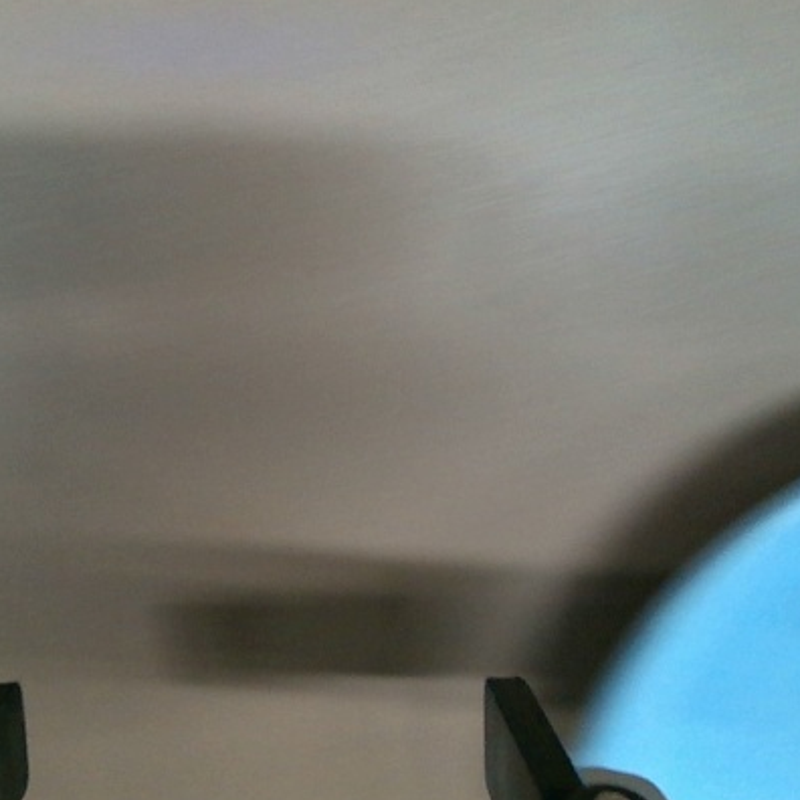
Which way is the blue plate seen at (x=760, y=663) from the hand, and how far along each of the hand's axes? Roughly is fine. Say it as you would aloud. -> Right four inches / up zero inches / forward zero inches.
